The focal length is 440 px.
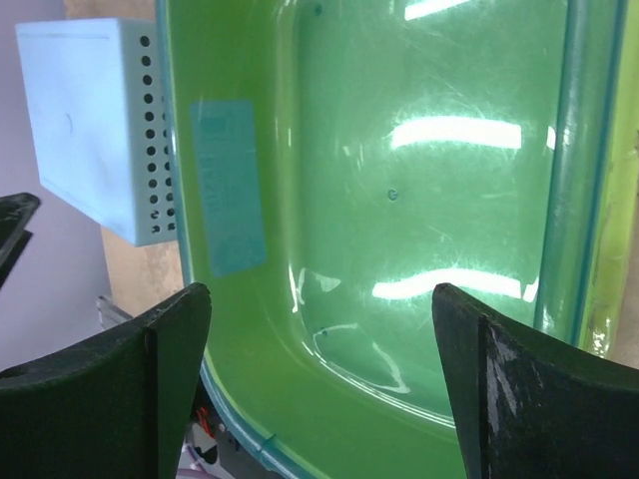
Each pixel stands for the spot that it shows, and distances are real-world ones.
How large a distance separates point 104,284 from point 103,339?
2.399ft

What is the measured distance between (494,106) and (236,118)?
174 mm

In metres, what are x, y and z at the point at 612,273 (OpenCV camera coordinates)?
(0.098, 0.012, 0.142)

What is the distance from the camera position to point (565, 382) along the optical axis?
0.221 feet

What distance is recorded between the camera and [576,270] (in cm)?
14.3

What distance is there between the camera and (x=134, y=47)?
0.344 meters

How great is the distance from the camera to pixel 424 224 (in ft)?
0.895

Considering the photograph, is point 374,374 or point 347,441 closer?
point 347,441

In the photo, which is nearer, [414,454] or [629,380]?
[629,380]

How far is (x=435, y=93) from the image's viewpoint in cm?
25.1

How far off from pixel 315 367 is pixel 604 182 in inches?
10.73

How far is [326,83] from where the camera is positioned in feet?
1.001

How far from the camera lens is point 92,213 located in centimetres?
44.9

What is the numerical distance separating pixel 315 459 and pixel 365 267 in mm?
134

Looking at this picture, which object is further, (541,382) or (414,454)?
(414,454)

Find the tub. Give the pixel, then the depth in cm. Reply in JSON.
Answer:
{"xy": [413, 200], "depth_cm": 27.5}

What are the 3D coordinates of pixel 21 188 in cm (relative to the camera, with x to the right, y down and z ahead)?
(-43.3, -7.5, 63.1)

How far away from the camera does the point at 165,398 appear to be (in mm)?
108
